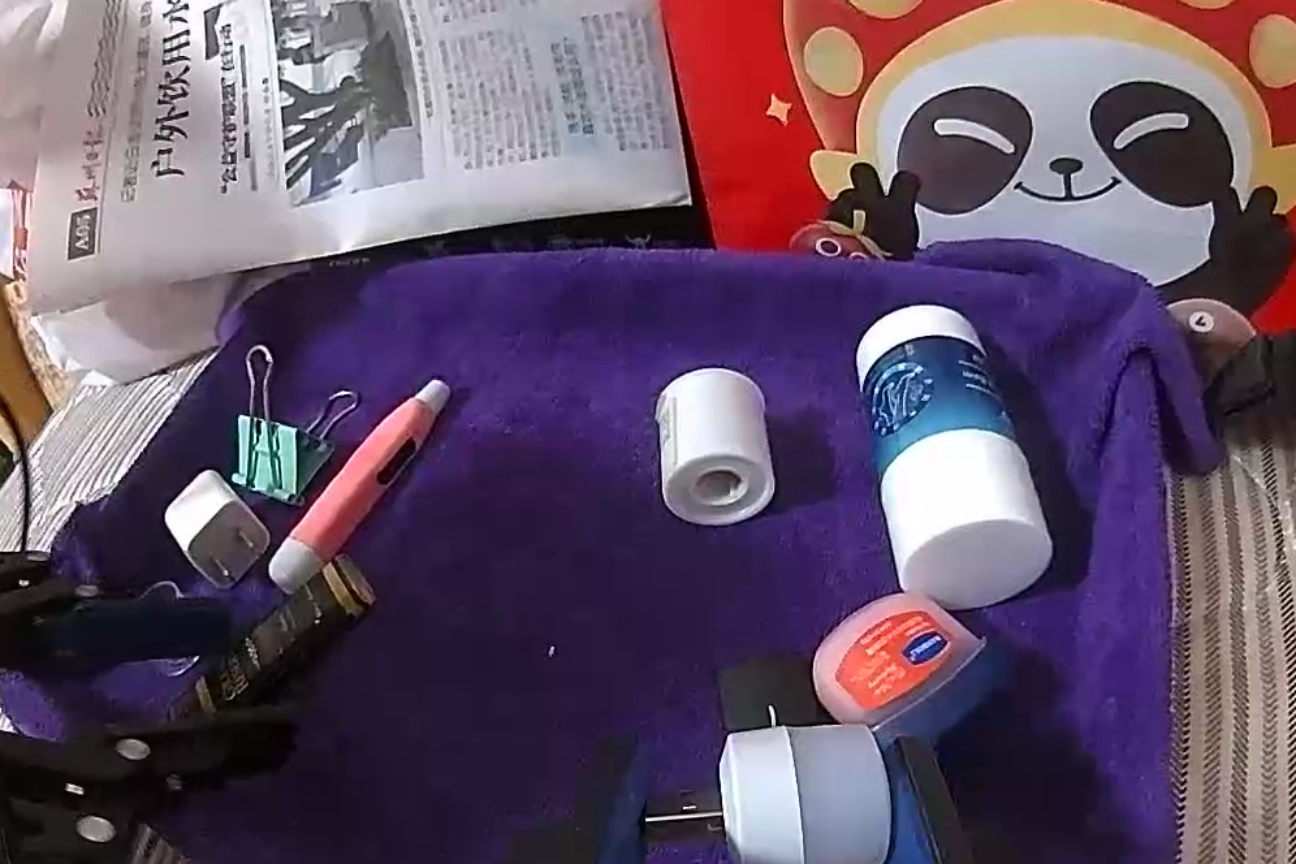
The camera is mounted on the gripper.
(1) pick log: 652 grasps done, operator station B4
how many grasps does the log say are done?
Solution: The log says 652 grasps are done.
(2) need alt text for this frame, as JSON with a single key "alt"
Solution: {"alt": "Small household items laid out on a purple cloth, with a newspaper and a red panda-print item behind them"}
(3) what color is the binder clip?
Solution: mint green
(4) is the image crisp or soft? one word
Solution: Soft
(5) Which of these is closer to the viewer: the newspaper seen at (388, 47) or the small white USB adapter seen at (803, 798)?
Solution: small white USB adapter
